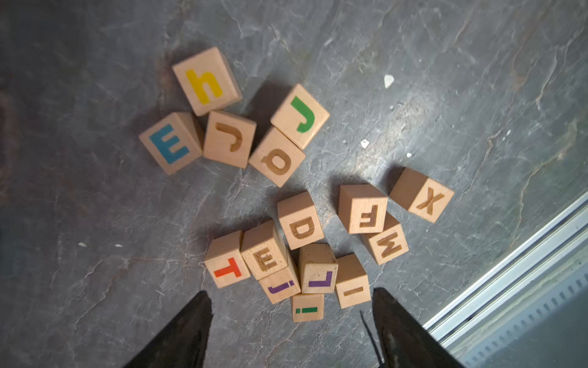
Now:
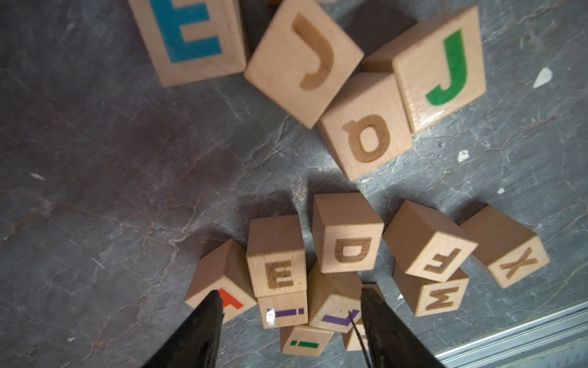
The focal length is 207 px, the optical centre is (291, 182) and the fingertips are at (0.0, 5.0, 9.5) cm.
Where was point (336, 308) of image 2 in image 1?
[314, 274]
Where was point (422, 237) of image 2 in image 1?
[349, 205]
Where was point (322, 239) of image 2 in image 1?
[282, 227]
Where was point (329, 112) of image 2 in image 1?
[250, 157]
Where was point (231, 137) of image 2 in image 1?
[214, 186]
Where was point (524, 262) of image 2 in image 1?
[434, 199]
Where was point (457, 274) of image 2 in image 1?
[389, 223]
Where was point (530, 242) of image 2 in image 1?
[427, 183]
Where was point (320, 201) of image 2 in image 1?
[279, 205]
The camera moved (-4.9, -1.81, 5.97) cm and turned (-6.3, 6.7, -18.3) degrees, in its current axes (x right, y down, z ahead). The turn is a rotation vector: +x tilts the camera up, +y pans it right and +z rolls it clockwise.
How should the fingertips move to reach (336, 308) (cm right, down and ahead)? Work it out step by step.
Same point in image 1: (314, 274)
Lens distortion: small
With the camera's turn undone = (314, 274) rotated by (6.3, -6.7, 18.3) degrees = (264, 247)
Disparity in x = 264 − 336 = -72 px
Pixels from centre = 264 − 291 = -27 px
Depth = (focal length × move right − pixels from centre × move ahead) / disparity = (207 × (-4.9) − (-27) × 5.97) / (-72) = (-1014.3 − (-161.19)) / (-72) = -853.11 / (-72) = 11.8 cm
Right of the camera ≈ 2.6 cm
Down from the camera ≈ 6.8 cm
Offset = (right, down, depth) − fingertips = (2.6, 6.8, 11.8) − (0.0, 5.0, 9.5) = (2.6, 1.8, 2.3) cm
Would closing now pinch that exact spot? no
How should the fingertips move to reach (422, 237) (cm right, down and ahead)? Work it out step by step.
Same point in image 1: (349, 205)
Lens distortion: small
With the camera's turn undone = (349, 205) rotated by (6.3, -6.7, 18.3) degrees = (317, 195)
Disparity in x = 317 − 422 = -105 px
Pixels from centre = 317 − 291 = 26 px
Depth = (focal length × move right − pixels from centre × move ahead) / disparity = (207 × (-4.9) − 26 × 5.97) / (-105) = (-1014.3 − 155.22) / (-105) = -1169.52 / (-105) = 11.1 cm
Right of the camera = (x − centre x) × depth / focal length = (422 − 291) × 11.1 / 207 = 7.0 cm
Down from the camera = (y − centre y) × depth / focal length = (237 − 182) × 11.1 / 207 = 2.9 cm
Offset = (right, down, depth) − fingertips = (7.0, 2.9, 11.1) − (0.0, 5.0, 9.5) = (7.0, -2.1, 1.6) cm
Would closing now pinch that exact spot? no
